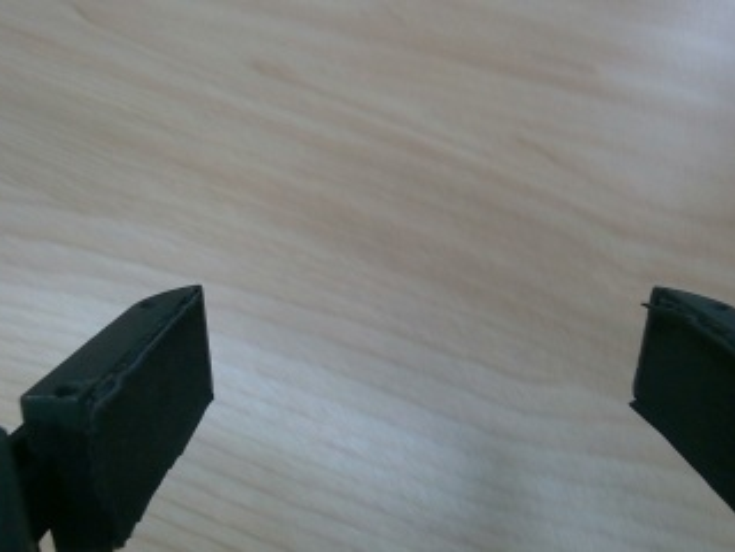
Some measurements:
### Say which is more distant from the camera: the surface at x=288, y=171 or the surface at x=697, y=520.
surface at x=288, y=171

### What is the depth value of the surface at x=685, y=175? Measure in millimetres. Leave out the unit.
188

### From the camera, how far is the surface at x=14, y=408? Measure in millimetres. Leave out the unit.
136

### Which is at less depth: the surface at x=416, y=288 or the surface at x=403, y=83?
surface at x=416, y=288

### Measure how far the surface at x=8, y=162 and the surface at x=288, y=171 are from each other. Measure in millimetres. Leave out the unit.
100

